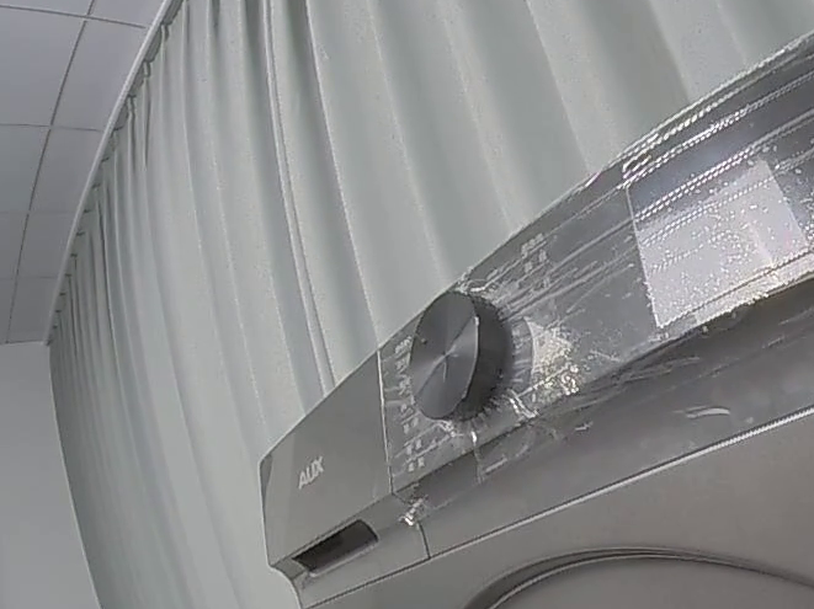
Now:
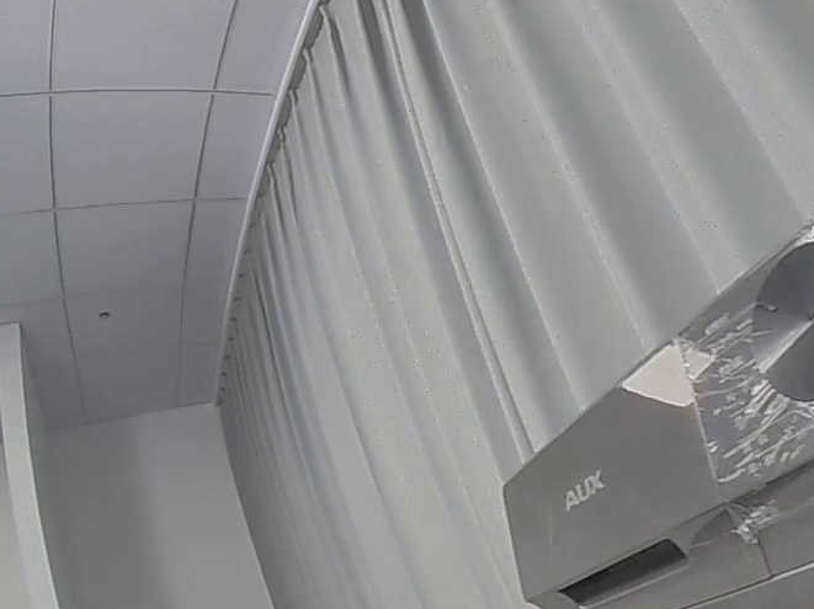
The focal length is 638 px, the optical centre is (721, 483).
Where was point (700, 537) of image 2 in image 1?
[381, 520]
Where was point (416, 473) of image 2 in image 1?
[233, 435]
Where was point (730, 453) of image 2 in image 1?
[399, 453]
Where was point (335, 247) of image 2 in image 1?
[180, 194]
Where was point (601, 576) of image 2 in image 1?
[320, 548]
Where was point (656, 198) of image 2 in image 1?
[481, 191]
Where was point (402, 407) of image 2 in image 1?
[225, 367]
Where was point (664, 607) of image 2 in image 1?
[365, 577]
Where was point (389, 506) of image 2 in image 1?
[205, 466]
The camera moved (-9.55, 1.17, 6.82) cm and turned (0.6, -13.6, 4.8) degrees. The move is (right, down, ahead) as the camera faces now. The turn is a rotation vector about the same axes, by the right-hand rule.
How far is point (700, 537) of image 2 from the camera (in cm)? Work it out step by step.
Same point in image 1: (381, 520)
Lens distortion: too large to triangulate
Estimated depth ≈ 30.8 cm
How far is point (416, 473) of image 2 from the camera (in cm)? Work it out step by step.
Same point in image 1: (233, 435)
Lens distortion: too large to triangulate
Estimated depth ≈ 162.6 cm
